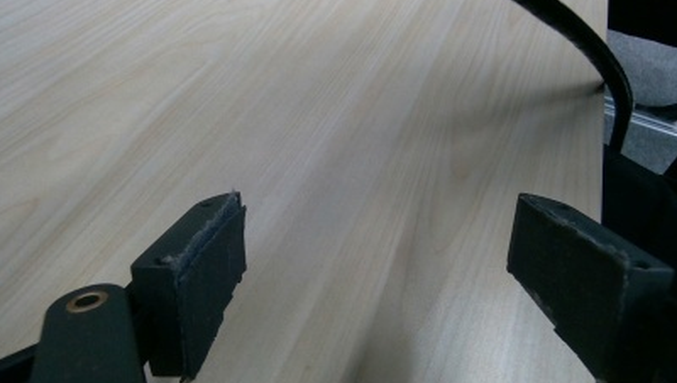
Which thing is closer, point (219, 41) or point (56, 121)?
point (56, 121)

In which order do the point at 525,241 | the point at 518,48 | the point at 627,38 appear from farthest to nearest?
1. the point at 627,38
2. the point at 518,48
3. the point at 525,241

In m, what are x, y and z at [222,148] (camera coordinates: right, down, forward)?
(-0.058, -0.021, 0.184)

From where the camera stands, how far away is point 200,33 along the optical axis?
9.31 inches

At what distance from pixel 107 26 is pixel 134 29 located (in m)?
0.02

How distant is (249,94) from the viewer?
20.7cm

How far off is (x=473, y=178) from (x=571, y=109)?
0.09m

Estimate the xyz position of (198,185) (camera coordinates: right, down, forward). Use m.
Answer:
(-0.065, -0.003, 0.171)

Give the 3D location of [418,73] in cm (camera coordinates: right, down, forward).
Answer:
(5.0, -7.2, 22.5)

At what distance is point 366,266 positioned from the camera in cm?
15.3

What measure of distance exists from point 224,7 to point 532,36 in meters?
0.22

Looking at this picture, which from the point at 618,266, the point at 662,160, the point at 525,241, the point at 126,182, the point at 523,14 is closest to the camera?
the point at 618,266

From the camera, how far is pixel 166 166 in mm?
176

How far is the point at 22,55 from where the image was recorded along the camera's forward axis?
0.708 ft

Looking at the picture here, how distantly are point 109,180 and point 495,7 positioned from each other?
0.923 ft

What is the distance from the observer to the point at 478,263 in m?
0.16

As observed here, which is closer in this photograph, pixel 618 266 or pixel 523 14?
pixel 618 266

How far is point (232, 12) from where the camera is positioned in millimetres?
252

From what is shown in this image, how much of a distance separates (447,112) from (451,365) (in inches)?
5.24

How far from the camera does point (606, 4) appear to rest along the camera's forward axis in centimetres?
28.8

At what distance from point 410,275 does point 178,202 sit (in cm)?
10.7

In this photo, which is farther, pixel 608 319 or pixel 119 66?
pixel 119 66

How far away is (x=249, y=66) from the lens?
221 mm
